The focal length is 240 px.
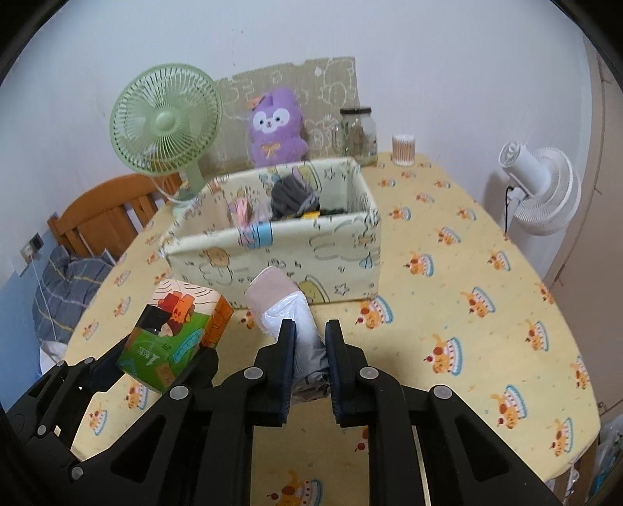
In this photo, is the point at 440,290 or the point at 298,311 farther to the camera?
the point at 440,290

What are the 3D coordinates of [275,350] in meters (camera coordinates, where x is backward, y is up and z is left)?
(-0.093, -0.034, 0.014)

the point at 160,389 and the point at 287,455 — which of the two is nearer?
the point at 160,389

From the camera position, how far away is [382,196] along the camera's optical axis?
392mm

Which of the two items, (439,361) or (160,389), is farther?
(439,361)

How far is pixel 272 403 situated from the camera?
0.222ft

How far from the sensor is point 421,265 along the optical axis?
0.258 m

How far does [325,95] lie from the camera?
1.627 ft

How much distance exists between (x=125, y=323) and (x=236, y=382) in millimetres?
296

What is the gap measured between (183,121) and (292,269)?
0.344m

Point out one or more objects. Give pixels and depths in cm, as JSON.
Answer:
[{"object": "cream printed fabric storage box", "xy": [273, 257], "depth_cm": 19.5}]

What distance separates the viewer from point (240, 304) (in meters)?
0.236

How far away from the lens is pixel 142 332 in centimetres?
11.7

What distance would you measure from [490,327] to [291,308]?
195 mm

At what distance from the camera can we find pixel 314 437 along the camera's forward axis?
0.145 metres

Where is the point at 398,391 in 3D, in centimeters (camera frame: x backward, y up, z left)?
(-6.6, -4.0, -2.8)

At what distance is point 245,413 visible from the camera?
0.196 ft

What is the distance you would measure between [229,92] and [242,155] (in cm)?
19.3
